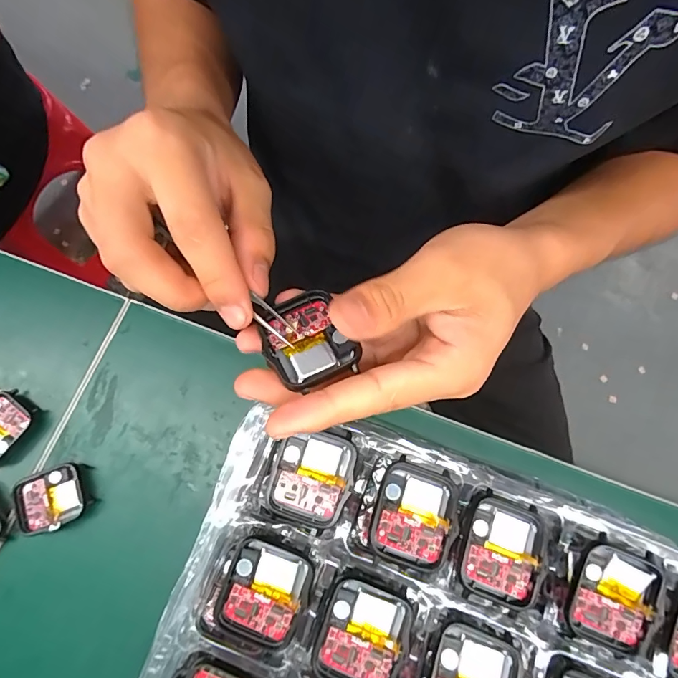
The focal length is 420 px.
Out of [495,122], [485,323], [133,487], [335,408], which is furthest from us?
[133,487]

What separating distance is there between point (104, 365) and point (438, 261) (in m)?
0.253

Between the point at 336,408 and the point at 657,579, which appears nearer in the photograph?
the point at 336,408

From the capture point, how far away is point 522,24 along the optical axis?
0.661ft

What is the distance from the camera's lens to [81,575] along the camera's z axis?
0.272 meters

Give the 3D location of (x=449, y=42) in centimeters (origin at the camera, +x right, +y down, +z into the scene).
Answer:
(5.9, -15.8, 22.6)

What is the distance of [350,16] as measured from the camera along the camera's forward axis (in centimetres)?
23.4

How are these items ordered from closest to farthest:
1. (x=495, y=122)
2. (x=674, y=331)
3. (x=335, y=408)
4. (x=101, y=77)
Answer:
1. (x=335, y=408)
2. (x=495, y=122)
3. (x=674, y=331)
4. (x=101, y=77)

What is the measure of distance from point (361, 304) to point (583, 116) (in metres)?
0.170

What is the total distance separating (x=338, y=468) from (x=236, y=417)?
4.65 inches

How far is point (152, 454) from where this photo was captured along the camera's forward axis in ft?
0.964

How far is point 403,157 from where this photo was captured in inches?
12.12

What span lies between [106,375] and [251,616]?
19.8 cm

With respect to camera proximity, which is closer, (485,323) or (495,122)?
(485,323)

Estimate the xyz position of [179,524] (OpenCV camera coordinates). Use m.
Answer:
(-0.105, 0.123, 0.280)

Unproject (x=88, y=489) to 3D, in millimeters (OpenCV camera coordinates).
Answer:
(-167, 100, 283)

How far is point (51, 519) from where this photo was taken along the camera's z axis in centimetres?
27.4

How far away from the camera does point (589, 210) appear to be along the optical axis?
0.255 metres

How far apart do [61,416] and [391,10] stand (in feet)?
1.074

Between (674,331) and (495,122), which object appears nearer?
(495,122)

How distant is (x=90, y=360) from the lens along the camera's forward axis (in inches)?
12.19

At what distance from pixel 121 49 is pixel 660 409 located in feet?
6.471

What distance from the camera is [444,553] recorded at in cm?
19.3
